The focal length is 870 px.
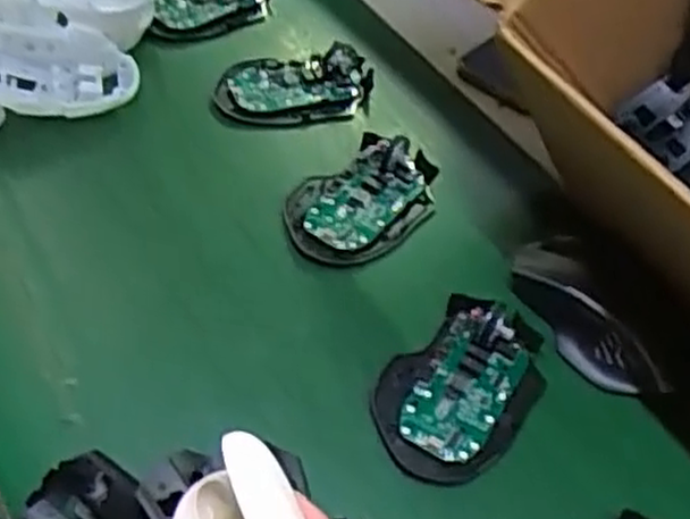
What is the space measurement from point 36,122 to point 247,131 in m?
0.14

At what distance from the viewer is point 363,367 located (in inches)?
19.34

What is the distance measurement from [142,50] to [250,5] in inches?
4.04

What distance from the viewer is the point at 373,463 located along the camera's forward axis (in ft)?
1.48

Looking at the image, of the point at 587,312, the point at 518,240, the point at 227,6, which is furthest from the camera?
the point at 227,6

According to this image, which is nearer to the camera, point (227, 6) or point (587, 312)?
point (587, 312)

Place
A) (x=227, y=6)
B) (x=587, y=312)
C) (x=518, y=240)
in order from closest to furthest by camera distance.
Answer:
(x=587, y=312), (x=518, y=240), (x=227, y=6)

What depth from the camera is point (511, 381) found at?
486mm

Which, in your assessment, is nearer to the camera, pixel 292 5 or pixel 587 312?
pixel 587 312

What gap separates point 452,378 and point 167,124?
287 millimetres

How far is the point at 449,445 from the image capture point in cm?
45.0

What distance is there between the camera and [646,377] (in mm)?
490

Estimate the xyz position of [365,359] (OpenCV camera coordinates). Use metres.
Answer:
(0.012, 0.056, 0.495)

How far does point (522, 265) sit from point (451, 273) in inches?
1.71

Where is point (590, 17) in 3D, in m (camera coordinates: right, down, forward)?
(0.138, -0.136, 0.493)

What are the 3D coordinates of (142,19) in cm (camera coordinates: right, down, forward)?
(-15.6, -18.4, 66.5)

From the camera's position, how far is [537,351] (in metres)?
0.50

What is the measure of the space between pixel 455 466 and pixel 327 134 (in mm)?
267

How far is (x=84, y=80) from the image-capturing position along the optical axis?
61.2 centimetres

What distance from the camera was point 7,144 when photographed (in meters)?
0.58

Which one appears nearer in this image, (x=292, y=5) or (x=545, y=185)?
(x=545, y=185)

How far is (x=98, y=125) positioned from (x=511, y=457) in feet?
1.19

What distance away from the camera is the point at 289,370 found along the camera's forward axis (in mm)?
496
